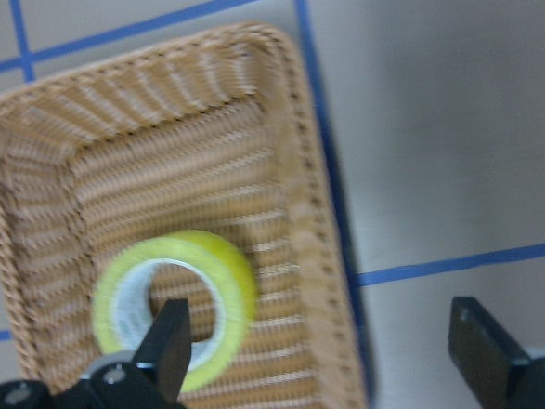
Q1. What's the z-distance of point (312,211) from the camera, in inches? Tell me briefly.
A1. From the viewpoint of this photo, point (312,211) is 10.8 in away.

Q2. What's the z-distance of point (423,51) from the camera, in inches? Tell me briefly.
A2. From the viewpoint of this photo, point (423,51) is 12.3 in away.

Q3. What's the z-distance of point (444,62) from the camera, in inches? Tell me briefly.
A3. From the viewpoint of this photo, point (444,62) is 12.3 in away.

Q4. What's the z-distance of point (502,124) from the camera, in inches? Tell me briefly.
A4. From the viewpoint of this photo, point (502,124) is 12.1 in away.

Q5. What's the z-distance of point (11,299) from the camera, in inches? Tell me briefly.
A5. From the viewpoint of this photo, point (11,299) is 12.8 in away.

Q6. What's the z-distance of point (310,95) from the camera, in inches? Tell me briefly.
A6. From the viewpoint of this photo, point (310,95) is 13.1 in away.

